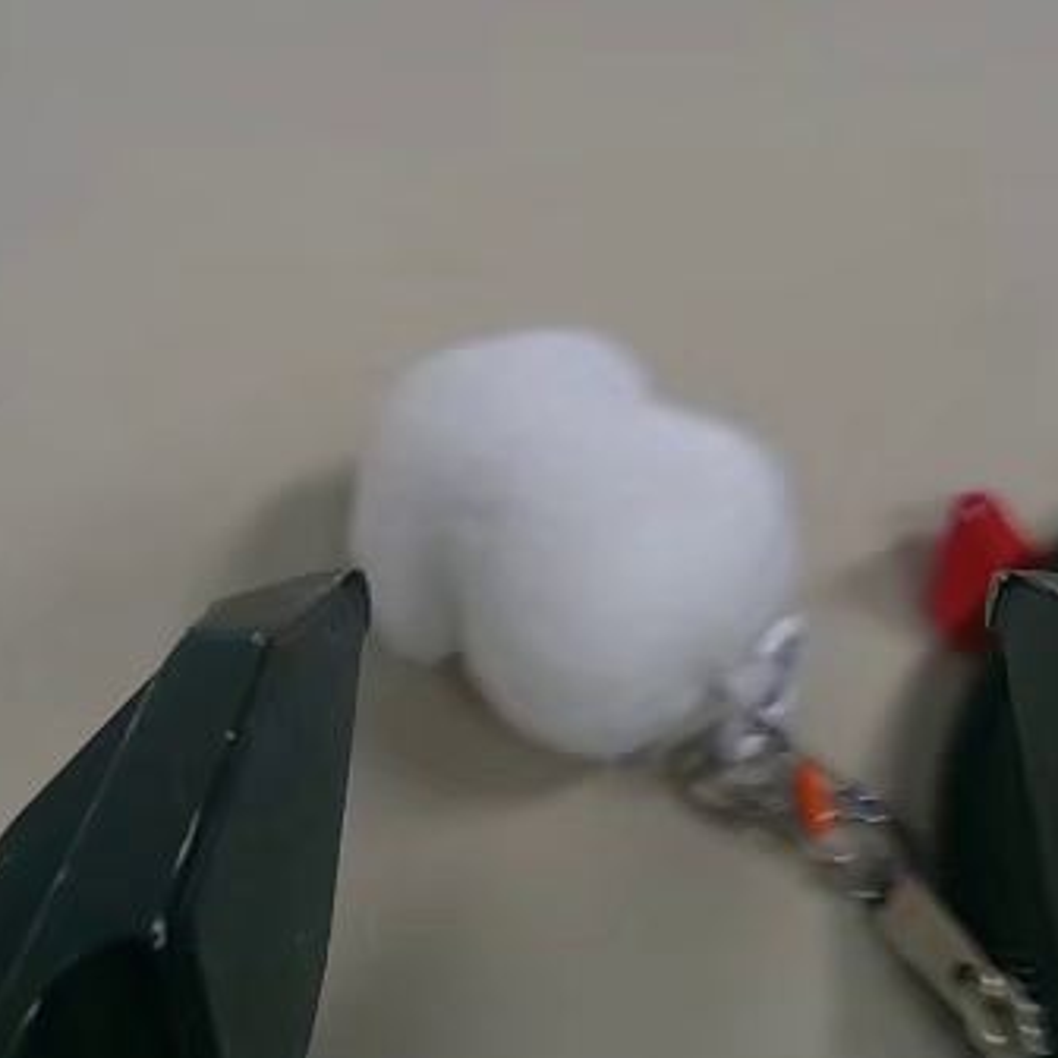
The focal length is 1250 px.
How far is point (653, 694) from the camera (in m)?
0.160
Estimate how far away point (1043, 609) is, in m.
0.096
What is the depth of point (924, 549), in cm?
19.4
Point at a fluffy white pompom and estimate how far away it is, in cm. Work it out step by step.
Position in the image: (565, 530)
Opposite edges: (382, 419), (747, 649)
Span in pixels = sqrt((747 - 382)^2 + (649 - 419)^2) = 431 px
True span: about 5.9 cm
Distance from the camera = focal length * true span / span in pixels = 1250 * 5.9 / 431 = 17.1 cm
